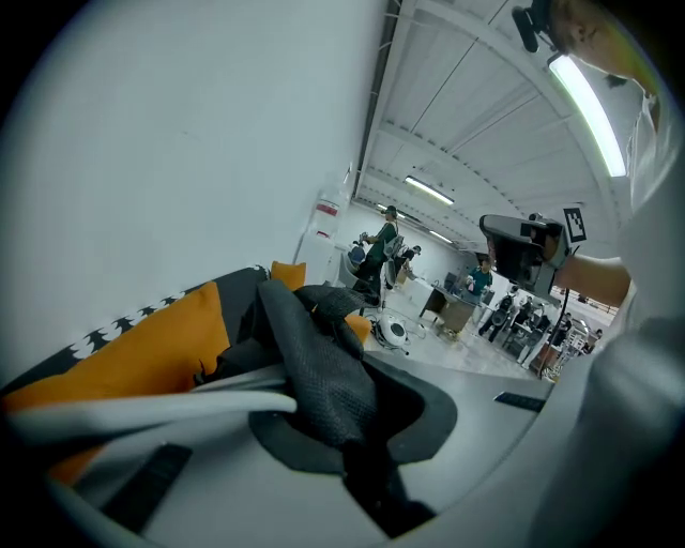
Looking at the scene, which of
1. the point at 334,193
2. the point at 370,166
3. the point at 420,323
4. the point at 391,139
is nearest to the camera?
the point at 334,193

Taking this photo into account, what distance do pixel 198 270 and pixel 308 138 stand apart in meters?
0.790

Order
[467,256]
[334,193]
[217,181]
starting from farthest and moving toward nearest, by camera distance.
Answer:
[467,256], [334,193], [217,181]

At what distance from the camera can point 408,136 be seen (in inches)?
74.71

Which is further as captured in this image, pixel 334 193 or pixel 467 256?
pixel 467 256

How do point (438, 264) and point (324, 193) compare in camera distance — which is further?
point (438, 264)

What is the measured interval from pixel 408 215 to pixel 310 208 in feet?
15.606

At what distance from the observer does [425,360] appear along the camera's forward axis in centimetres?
176.4

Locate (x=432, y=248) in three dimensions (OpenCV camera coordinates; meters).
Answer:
(3.192, -0.894, 5.353)

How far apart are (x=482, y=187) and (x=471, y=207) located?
41.53 inches

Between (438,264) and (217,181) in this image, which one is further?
(438,264)

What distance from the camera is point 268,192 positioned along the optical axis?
59.2 cm

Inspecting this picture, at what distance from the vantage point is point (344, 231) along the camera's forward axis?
16.843 feet

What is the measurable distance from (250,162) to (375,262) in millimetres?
1369

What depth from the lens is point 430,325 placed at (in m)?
2.919

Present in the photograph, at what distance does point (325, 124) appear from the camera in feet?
2.540

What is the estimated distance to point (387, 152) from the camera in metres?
2.656

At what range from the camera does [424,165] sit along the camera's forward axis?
8.379 feet

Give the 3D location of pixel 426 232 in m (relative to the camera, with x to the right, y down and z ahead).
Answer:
(2.910, -1.448, 5.263)

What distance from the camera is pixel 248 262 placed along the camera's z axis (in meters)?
0.673

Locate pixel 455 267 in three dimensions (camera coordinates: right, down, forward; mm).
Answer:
(4254, -253, 5471)

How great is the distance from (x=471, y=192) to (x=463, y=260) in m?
3.628

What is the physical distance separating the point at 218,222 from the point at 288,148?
1.439 feet
